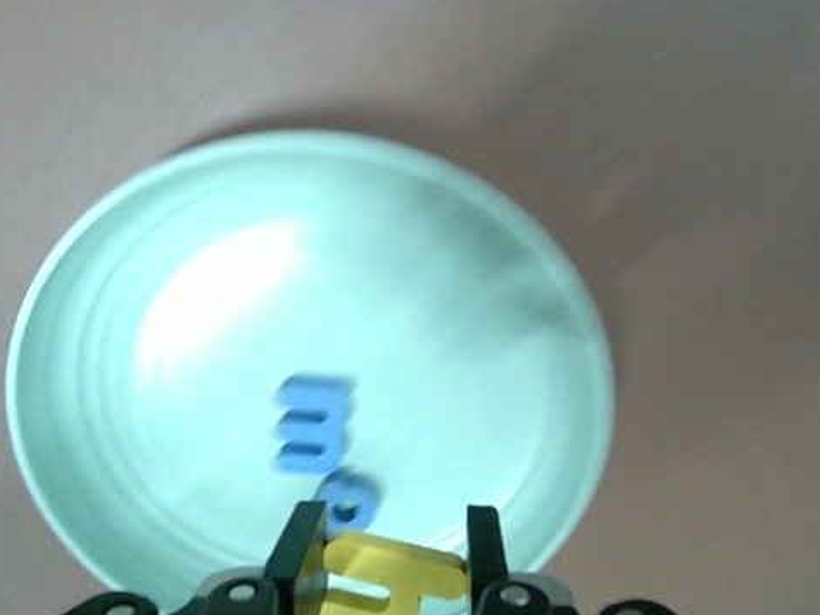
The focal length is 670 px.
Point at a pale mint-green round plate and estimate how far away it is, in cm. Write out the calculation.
Location: (261, 258)
Opposite edges: (7, 395), (601, 328)
Apparent span = sqrt((601 - 7)^2 + (395 - 328)^2) = 598 px
Real span: about 19.2 cm
Distance from the camera = focal length * real span / apparent span = 670 * 19.2 / 598 = 21.5 cm
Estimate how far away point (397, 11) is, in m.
0.20
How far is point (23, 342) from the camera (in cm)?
21.0
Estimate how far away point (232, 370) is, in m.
0.24
